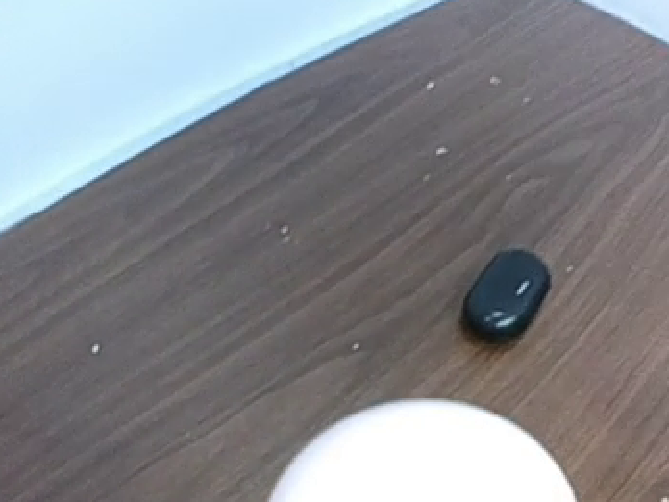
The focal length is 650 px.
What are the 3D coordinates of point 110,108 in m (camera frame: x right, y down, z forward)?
(-0.175, -0.108, 0.475)

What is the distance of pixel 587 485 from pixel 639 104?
363 mm

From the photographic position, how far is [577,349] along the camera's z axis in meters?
0.358

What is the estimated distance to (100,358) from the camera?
362 mm

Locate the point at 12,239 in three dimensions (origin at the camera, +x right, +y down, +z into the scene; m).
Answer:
(-0.231, -0.007, 0.427)

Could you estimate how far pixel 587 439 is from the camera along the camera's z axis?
32.0 centimetres

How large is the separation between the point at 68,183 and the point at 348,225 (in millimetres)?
218

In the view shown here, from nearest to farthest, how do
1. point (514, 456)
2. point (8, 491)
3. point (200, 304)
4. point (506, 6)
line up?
point (514, 456) < point (8, 491) < point (200, 304) < point (506, 6)

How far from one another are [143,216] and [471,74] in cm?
30.5

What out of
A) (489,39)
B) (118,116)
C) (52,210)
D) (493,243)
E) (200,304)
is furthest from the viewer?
(489,39)

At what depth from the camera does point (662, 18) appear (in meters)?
0.639

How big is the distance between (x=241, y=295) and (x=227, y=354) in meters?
0.043

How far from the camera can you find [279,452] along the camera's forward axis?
1.062ft

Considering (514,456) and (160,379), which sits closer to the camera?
(514,456)

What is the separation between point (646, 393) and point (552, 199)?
0.531 ft

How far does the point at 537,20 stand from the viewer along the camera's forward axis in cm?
61.4

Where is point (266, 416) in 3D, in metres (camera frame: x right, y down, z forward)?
(-0.037, 0.088, 0.338)

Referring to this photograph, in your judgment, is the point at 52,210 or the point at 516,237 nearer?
the point at 516,237

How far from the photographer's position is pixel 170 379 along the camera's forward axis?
0.354 meters

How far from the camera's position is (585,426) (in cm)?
32.6

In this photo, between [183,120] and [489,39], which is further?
[489,39]

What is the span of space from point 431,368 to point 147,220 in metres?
0.217

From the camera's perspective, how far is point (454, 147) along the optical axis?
0.480 m
